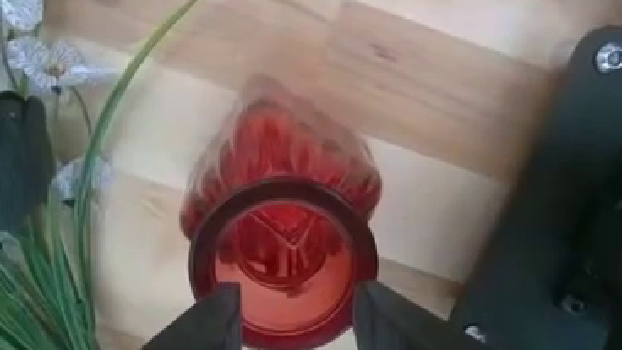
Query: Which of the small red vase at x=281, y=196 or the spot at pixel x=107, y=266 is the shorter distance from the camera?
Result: The small red vase at x=281, y=196
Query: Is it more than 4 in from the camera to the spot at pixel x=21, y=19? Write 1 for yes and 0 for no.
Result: 1
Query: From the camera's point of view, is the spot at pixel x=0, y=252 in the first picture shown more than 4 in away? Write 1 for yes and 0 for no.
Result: 1
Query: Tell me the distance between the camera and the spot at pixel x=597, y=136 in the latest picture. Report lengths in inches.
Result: 7.8 in
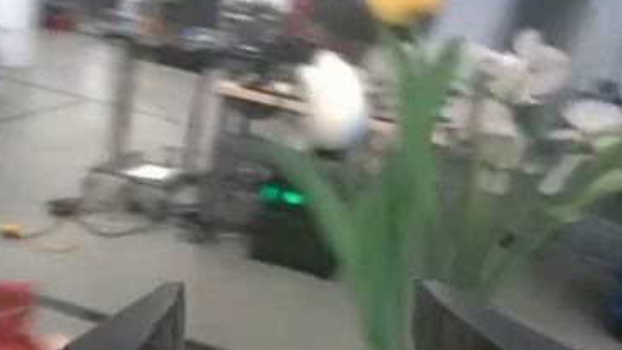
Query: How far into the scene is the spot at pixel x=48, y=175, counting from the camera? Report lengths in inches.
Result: 130.6 in
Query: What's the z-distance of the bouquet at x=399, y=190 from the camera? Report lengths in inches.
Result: 10.8 in
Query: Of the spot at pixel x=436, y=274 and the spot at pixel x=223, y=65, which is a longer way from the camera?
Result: The spot at pixel x=223, y=65
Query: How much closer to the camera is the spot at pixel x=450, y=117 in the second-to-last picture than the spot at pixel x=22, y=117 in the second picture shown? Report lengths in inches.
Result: 161.4 in
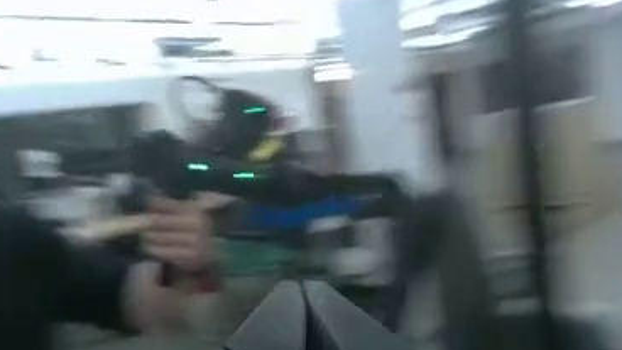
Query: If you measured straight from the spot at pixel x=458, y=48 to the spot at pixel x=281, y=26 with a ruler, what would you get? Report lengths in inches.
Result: 53.6 in
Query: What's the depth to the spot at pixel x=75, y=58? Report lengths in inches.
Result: 151.5 in
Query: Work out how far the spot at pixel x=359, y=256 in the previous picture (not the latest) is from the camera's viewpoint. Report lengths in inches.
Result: 11.1 in
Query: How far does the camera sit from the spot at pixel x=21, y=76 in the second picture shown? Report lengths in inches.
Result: 209.2 in
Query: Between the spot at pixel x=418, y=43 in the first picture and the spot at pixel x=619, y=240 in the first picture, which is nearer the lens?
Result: The spot at pixel x=619, y=240 in the first picture
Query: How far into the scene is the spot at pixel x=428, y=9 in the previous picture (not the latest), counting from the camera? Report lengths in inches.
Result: 10.7 in
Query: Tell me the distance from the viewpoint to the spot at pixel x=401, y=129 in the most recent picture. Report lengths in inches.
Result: 173.7 in
